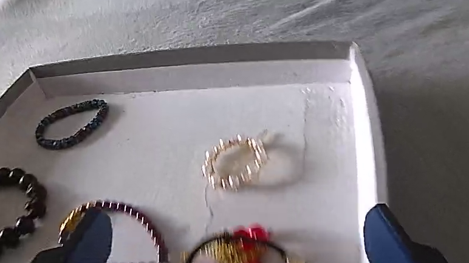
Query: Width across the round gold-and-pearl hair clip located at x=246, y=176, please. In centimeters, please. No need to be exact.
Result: Looks like 4 cm.
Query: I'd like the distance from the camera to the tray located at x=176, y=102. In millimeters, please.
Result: Approximately 288 mm.
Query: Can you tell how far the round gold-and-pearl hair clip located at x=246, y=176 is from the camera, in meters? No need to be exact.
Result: 0.22 m or so.
